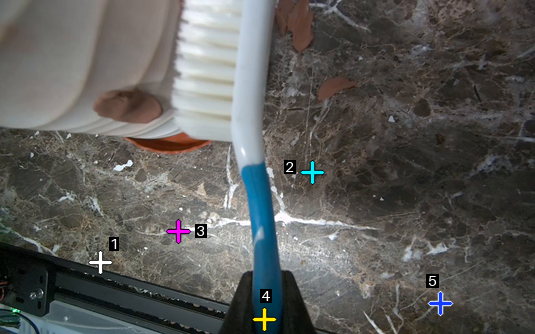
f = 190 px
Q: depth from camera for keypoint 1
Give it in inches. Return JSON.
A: {"answer_in": 10.1}
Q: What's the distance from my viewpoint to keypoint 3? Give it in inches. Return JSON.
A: {"answer_in": 9.4}
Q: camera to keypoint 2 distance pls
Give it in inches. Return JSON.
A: {"answer_in": 8.3}
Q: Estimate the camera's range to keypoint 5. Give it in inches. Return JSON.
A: {"answer_in": 7.7}
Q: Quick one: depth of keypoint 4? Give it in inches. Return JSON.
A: {"answer_in": 2.4}
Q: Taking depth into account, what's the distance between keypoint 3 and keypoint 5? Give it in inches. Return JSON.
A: {"answer_in": 11.9}
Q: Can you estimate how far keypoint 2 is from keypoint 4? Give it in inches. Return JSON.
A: {"answer_in": 6.5}
